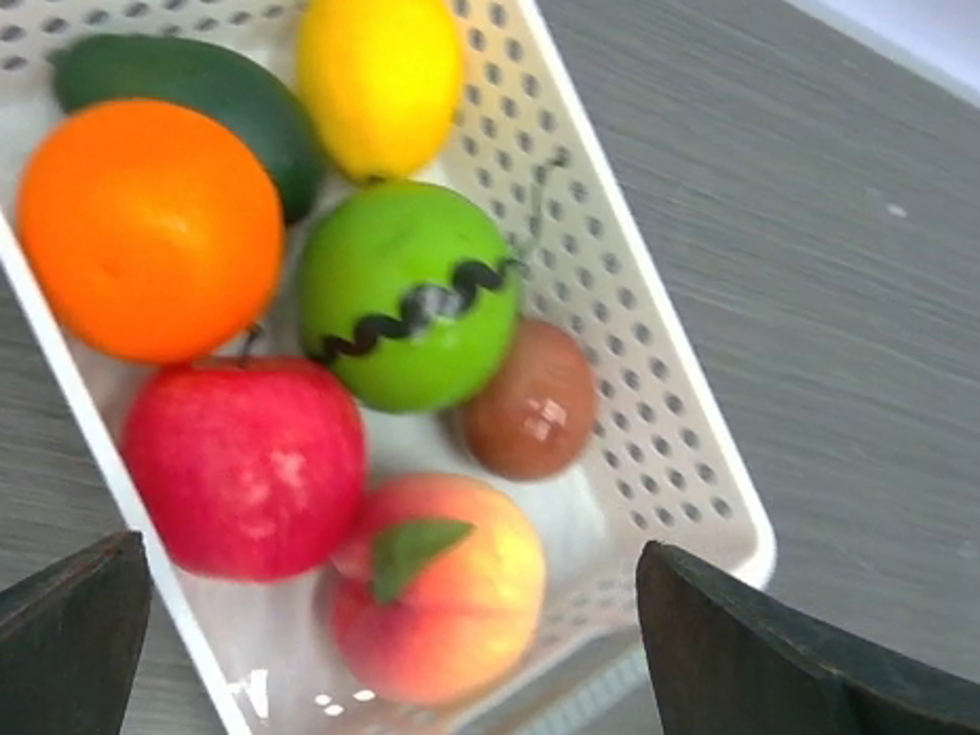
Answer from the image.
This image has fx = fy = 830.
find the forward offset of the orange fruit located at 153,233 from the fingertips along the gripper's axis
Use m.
Estimated 0.113 m.

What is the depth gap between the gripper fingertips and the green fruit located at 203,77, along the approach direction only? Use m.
Around 0.197 m forward.

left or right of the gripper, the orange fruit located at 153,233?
Left.

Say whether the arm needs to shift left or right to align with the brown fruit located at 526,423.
It's right for the brown fruit located at 526,423.

